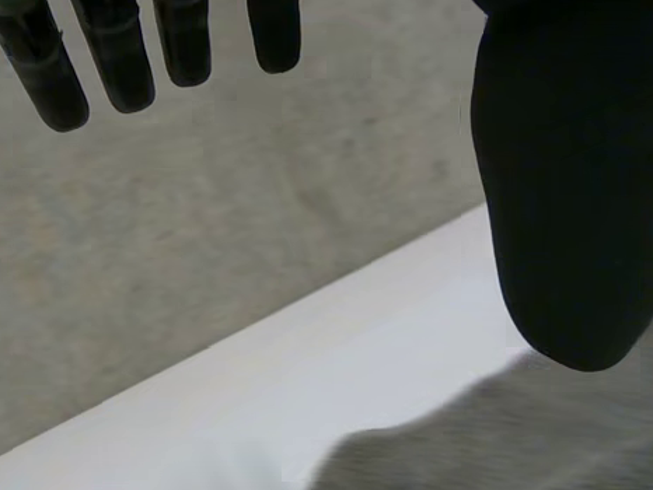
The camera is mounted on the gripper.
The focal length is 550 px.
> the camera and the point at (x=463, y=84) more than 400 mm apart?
yep
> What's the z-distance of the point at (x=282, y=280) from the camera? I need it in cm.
67.3 cm
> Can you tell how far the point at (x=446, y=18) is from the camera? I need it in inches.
29.0 in
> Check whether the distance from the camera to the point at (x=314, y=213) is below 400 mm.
nope
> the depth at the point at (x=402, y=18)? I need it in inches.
28.0 in
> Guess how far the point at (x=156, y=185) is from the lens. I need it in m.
0.602 m
